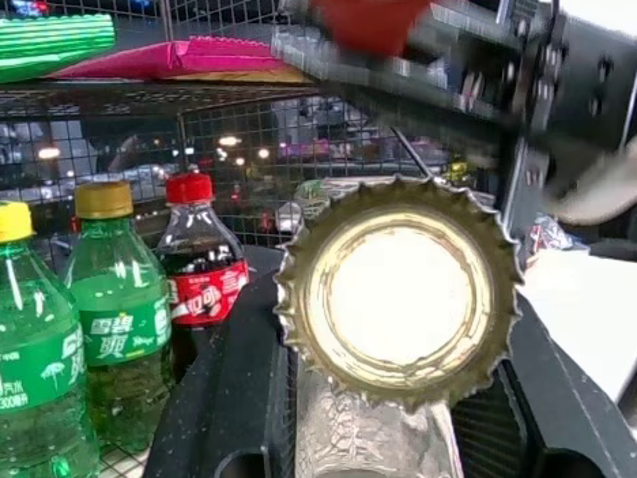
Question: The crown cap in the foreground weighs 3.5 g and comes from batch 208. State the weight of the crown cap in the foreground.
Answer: The crown cap weighs 3.5 g.

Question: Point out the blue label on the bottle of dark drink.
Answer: Its label is red, not blue.

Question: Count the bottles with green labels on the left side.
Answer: There are two bottles with green labels.

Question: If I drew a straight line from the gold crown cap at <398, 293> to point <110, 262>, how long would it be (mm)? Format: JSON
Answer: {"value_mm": 256}

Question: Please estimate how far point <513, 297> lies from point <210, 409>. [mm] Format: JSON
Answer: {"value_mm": 39}

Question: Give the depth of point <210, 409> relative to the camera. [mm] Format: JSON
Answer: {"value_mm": 63}

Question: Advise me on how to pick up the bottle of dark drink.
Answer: Grip it gently around the body and keep it upright so that the plastic isn't crushed and the drink isn't shaken.

